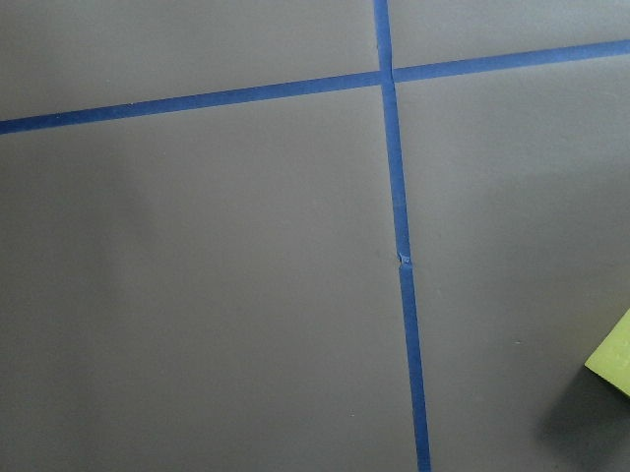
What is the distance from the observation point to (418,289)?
0.338 m

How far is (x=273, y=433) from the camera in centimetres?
35.4

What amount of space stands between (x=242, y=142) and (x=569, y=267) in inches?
10.01

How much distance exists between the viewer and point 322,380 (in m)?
0.348

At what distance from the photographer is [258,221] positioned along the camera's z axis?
0.340 meters

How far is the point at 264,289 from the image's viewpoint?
13.56 inches

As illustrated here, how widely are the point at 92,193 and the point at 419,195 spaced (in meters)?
0.244

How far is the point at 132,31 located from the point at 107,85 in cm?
4.2

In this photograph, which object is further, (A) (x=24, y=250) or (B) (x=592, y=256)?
(A) (x=24, y=250)

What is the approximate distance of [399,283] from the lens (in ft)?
1.111

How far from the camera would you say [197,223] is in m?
0.343

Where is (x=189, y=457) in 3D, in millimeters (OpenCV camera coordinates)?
(-99, 172, 359)

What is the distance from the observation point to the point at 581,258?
1.082 ft

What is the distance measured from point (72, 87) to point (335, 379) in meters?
0.294

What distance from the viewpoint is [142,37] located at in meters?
0.333

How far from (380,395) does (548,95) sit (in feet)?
0.817

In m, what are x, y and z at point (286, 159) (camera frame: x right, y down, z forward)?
(-0.021, -0.058, 0.335)

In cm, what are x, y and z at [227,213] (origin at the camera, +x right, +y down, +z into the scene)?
(-6.5, -1.9, 34.1)
